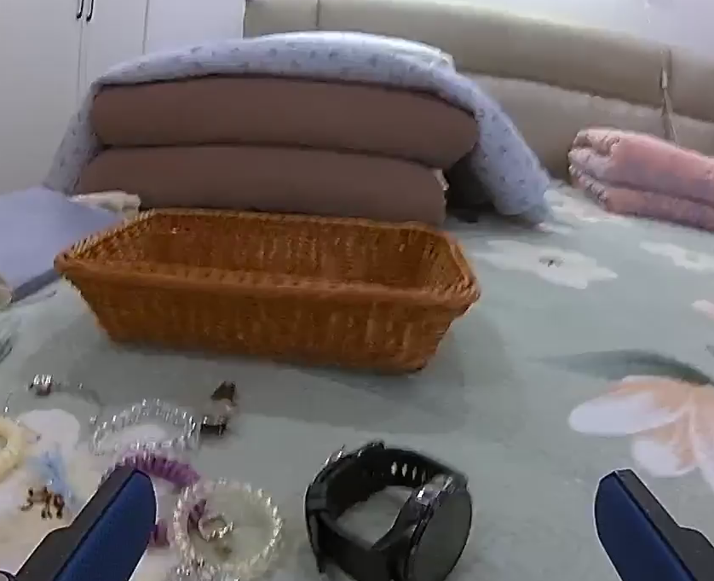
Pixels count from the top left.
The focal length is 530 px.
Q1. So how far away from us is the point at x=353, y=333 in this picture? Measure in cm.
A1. 32.0 cm

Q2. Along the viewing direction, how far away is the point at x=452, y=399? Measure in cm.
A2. 31.4 cm

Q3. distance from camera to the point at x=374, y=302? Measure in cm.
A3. 30.1 cm

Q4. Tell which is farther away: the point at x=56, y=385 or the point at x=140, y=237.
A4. The point at x=140, y=237

